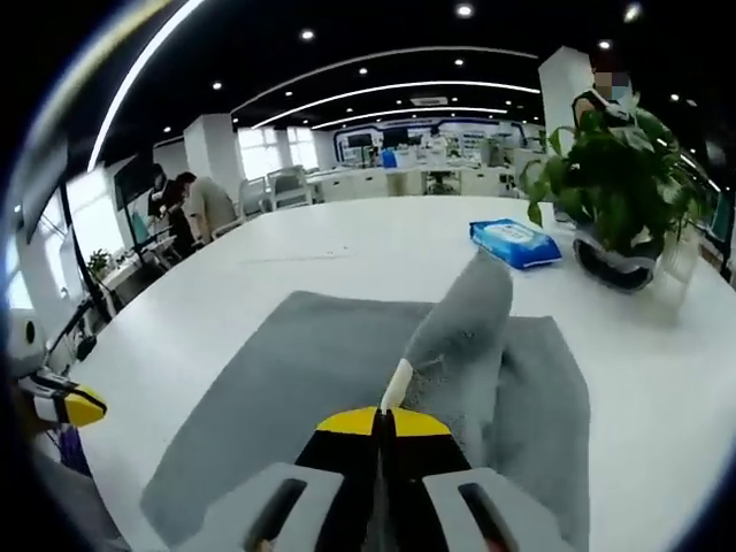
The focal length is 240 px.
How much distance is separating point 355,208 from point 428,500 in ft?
2.874

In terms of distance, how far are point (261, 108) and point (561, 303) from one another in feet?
18.903

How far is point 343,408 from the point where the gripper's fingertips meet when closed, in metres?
0.077

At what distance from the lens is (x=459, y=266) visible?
0.376 metres

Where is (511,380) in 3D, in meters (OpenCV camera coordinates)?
(0.113, 0.073, 0.179)

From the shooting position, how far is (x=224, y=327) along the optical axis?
0.306 m

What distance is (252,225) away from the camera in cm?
92.5

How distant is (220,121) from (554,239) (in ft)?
16.179

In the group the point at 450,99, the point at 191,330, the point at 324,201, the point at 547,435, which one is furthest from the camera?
the point at 450,99

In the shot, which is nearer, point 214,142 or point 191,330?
point 191,330

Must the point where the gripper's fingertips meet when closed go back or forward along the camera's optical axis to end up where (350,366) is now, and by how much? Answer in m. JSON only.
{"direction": "forward", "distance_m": 0.095}

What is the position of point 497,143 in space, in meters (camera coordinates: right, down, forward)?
(1.583, -2.052, 2.527)

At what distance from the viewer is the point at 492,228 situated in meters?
0.429

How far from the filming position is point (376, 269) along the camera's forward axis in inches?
15.60

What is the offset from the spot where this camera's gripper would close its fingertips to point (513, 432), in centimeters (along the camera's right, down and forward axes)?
(8.7, 4.6, 1.1)

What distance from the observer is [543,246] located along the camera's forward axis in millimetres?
337

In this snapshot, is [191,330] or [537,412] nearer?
[537,412]

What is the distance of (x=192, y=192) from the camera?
4.694 ft

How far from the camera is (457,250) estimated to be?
0.429 m

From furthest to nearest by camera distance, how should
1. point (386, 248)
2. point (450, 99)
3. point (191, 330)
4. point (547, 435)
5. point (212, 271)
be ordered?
point (450, 99), point (212, 271), point (386, 248), point (191, 330), point (547, 435)

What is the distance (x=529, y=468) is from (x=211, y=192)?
7.547 feet

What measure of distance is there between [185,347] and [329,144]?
7204 mm

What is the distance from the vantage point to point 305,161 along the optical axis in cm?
561.1

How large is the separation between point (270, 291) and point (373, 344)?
0.232 meters

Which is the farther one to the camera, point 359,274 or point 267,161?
point 267,161

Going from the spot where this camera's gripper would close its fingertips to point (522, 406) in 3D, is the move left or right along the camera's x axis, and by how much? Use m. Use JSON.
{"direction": "right", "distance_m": 0.102}

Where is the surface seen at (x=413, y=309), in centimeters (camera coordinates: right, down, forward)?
(4.0, 1.7, 28.4)
